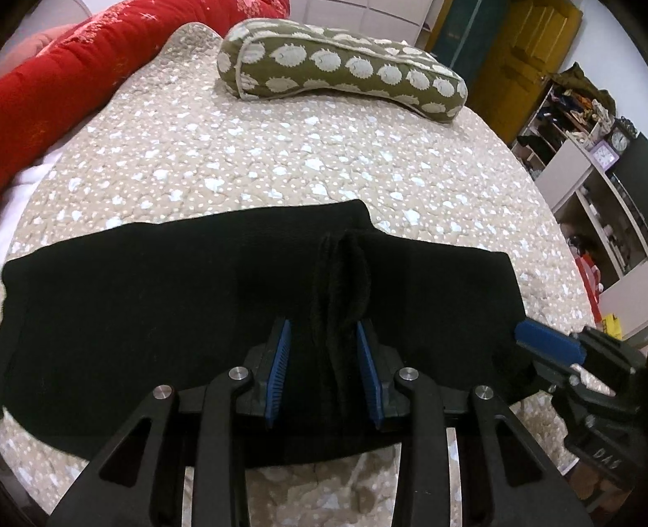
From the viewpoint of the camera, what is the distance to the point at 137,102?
0.833 ft

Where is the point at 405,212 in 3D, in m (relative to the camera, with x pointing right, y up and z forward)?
(0.073, 0.046, 0.218)

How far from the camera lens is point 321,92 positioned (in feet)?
1.087

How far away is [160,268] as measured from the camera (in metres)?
0.124

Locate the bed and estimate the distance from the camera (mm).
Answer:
(283,160), 223 mm

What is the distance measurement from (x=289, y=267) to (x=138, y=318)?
0.091 m

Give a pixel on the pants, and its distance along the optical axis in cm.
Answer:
(158,326), 11.1 cm

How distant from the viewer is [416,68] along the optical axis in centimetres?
29.5

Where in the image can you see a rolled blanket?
[54, 89]

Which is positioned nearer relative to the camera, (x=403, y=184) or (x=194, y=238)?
(x=194, y=238)

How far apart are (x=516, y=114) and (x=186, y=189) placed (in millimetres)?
2820

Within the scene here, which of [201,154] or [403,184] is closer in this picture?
[201,154]

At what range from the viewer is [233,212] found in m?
0.154

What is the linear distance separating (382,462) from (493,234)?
0.245 meters

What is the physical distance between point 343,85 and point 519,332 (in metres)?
0.365

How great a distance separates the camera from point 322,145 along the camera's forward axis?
9.82 inches

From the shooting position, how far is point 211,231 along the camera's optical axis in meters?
0.141

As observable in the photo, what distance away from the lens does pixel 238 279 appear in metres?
0.132

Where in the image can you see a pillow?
(345, 73)

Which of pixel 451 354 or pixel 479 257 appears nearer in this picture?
pixel 451 354

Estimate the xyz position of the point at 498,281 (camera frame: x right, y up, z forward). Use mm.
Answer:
(131, -13, 161)
